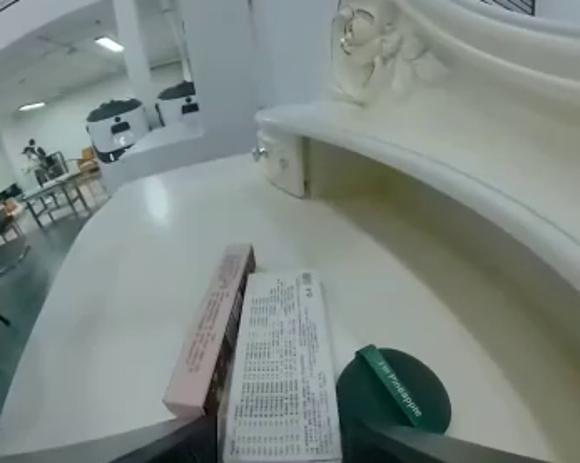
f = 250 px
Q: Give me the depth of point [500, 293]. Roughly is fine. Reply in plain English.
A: Looks like 16 cm.
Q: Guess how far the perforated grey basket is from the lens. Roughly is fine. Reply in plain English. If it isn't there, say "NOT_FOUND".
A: NOT_FOUND
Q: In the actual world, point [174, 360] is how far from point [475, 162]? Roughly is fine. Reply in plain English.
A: Close to 20 cm.
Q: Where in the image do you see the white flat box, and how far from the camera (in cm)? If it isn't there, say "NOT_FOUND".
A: [283, 368], 11 cm
